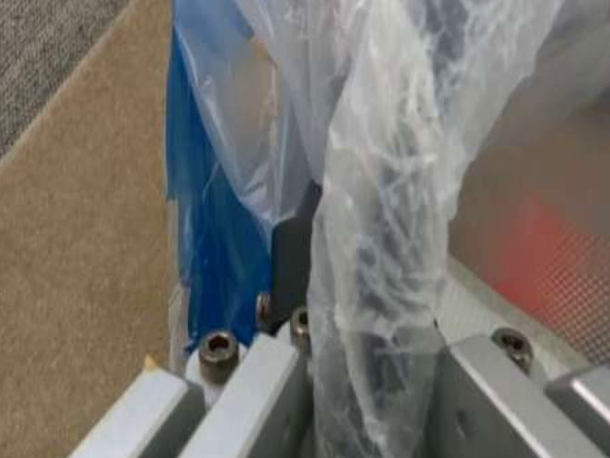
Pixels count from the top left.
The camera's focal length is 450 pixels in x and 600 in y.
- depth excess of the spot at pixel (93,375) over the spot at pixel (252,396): 314 mm
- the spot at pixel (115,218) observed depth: 430 mm
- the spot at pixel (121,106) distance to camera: 456 mm
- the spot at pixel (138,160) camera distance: 449 mm
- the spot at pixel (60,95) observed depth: 439 mm
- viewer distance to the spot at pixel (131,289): 421 mm
